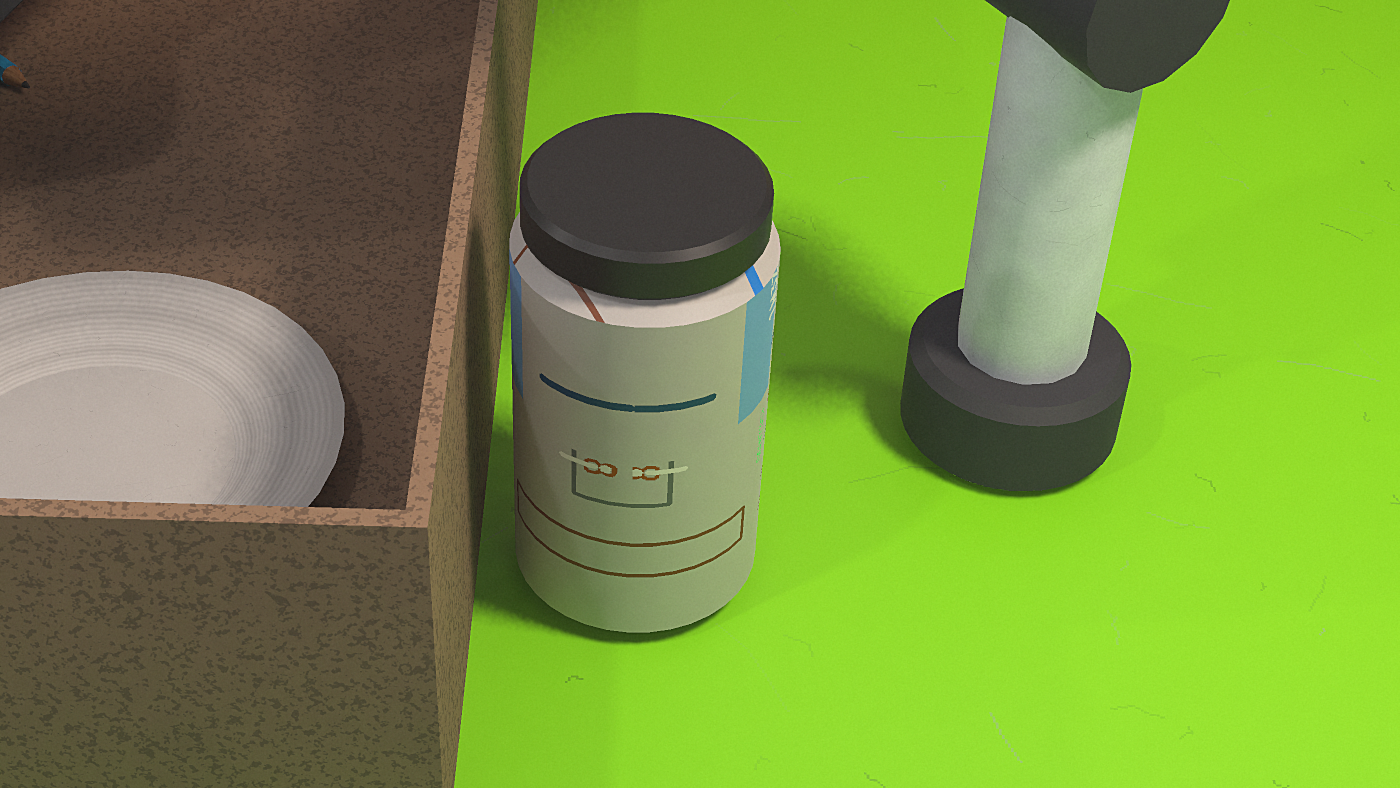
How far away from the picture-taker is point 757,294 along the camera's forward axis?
21.50 inches

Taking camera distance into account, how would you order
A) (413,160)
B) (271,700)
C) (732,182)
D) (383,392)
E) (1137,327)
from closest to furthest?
(271,700)
(732,182)
(383,392)
(1137,327)
(413,160)

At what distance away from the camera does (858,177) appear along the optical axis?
79.1cm

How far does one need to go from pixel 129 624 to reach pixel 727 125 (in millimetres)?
382

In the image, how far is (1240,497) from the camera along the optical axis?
66.9cm

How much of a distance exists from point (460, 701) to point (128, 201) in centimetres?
26.7

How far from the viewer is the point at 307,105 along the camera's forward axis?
0.806 metres

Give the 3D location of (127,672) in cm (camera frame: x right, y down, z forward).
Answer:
(-13.5, 6.6, 50.6)

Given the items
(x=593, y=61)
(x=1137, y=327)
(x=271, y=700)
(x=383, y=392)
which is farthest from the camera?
(x=593, y=61)

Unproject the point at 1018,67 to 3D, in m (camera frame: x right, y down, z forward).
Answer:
(0.088, -0.090, 0.588)

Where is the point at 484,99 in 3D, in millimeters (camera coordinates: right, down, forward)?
(-61, -83, 604)

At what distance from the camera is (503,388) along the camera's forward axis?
0.693 m

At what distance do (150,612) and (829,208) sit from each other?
35.2 centimetres

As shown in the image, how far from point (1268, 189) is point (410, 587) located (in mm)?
433

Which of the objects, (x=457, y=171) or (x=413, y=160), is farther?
(x=413, y=160)

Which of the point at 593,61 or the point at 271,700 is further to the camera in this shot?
the point at 593,61

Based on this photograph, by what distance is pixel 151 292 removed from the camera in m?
0.695

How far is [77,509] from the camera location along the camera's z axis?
47.4 centimetres

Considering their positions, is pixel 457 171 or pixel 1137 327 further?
pixel 1137 327

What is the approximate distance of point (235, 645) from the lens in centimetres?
50.0

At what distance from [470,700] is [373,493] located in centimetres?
8.6

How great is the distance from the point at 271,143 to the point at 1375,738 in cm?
43.7

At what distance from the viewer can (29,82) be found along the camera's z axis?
0.809 m
